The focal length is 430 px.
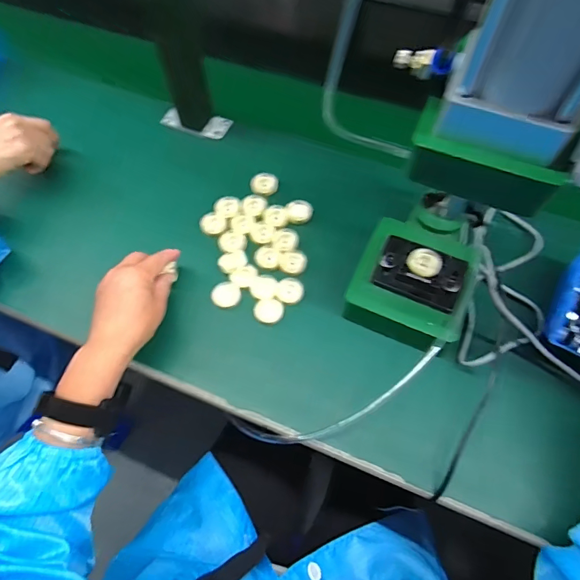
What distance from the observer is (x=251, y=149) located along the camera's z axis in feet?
2.227

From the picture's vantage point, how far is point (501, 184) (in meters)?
0.275

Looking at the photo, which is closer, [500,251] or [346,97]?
[500,251]

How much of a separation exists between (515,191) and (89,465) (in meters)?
0.414

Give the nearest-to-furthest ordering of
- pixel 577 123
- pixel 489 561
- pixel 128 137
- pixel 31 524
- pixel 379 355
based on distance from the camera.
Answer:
pixel 577 123, pixel 31 524, pixel 379 355, pixel 128 137, pixel 489 561

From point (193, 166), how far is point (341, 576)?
1.973 feet

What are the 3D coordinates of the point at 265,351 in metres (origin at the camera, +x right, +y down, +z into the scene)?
(-0.031, 0.076, 0.530)

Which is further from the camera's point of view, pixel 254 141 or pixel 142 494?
pixel 142 494

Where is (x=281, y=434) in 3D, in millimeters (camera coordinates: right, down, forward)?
(-9, 152, 450)

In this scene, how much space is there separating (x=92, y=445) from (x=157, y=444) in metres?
0.765

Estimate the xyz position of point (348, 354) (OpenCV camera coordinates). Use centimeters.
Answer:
(6.7, 7.4, 49.3)

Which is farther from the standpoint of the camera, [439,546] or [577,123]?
[439,546]

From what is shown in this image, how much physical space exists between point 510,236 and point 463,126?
0.337m

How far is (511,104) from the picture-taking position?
9.63 inches

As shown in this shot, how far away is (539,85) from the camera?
230 millimetres

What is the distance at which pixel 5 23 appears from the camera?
0.671 meters

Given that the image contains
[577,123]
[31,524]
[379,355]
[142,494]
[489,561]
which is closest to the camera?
[577,123]

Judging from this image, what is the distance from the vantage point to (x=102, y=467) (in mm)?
407

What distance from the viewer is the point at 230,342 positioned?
53.8 cm

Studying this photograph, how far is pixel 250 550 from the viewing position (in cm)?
48.1

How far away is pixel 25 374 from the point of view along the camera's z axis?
719 mm

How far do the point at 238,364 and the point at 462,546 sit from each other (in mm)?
879

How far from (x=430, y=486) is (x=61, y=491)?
1.112 ft
